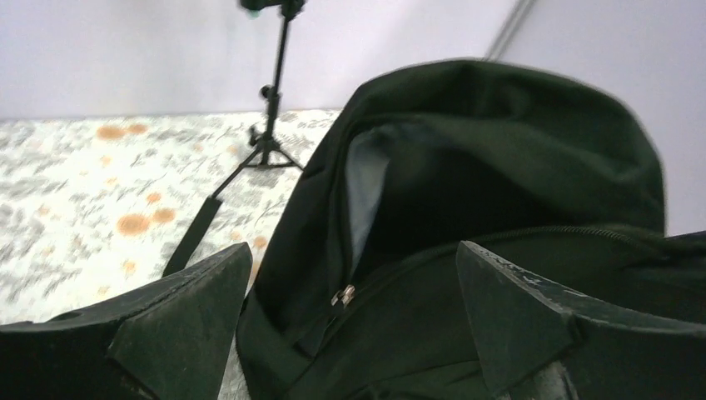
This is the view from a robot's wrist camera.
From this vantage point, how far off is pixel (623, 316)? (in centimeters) 7.1 centimetres
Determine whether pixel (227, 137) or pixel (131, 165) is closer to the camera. pixel (131, 165)
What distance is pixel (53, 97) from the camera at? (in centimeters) 54.9 centimetres
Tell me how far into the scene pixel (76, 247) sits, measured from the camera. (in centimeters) 45.0 centimetres
